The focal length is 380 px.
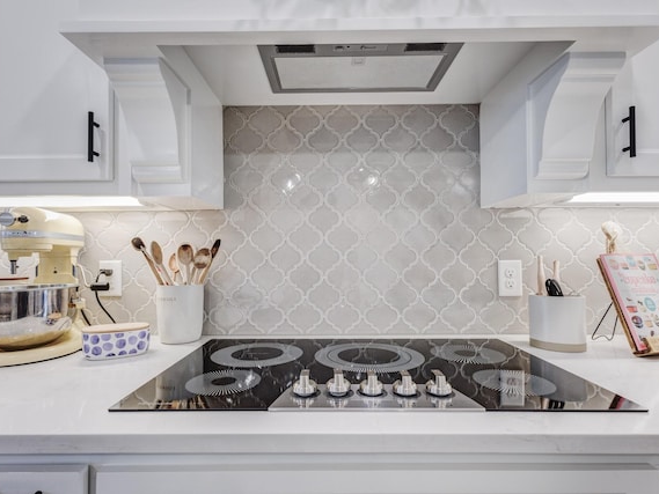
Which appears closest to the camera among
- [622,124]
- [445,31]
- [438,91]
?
[445,31]

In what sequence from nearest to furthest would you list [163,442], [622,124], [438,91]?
[163,442] < [622,124] < [438,91]

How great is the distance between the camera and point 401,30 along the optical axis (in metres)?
0.77

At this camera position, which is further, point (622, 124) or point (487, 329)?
point (487, 329)

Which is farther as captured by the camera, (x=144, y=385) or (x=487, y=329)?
(x=487, y=329)

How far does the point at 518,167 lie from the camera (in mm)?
1012

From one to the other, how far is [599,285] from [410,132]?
801 millimetres

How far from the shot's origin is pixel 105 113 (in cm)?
95

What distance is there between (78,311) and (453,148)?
131 cm

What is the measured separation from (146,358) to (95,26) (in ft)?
2.55

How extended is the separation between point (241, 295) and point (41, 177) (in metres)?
0.64

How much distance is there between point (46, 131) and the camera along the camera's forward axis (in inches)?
37.5

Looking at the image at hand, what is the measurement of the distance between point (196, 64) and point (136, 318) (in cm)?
83

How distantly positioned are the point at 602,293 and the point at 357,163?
0.92 m

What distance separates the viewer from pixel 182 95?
96 cm

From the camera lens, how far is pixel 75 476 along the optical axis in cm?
59

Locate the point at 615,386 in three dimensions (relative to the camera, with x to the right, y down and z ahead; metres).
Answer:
(0.58, 0.29, 0.79)

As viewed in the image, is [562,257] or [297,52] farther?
[562,257]

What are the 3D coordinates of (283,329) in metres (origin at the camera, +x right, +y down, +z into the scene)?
(-0.16, 0.28, 1.27)

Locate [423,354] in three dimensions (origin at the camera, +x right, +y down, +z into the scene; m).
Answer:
(0.26, 0.30, 1.05)

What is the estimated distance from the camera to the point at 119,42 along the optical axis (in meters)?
0.80

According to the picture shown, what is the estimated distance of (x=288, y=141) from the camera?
1.28 metres

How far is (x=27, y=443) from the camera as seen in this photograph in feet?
1.90
